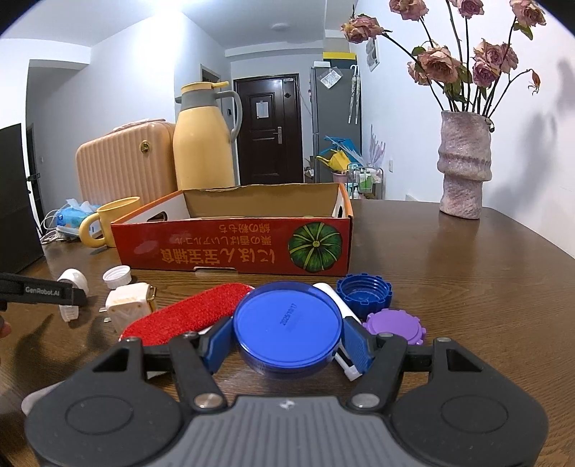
- Okay, pixel (181, 128) versus the dark blue cap at pixel (363, 291): which one's closer to the camera?
- The dark blue cap at pixel (363, 291)
- Okay, the purple lid at pixel (394, 325) versus the blue round lid at pixel (288, 329): which one's closer to the camera?
- The blue round lid
- Okay, the wooden table at pixel (467, 273) versus pixel (382, 181): which one's closer to the camera?
- The wooden table at pixel (467, 273)
- Okay, pixel (441, 181) versus pixel (482, 153): which one's closer to the camera?
- Pixel (482, 153)
- Okay, pixel (168, 383) versus pixel (61, 253): which one's closer to the camera?
- Pixel (168, 383)
- distance camera pixel (401, 226)
- About 0.450 meters
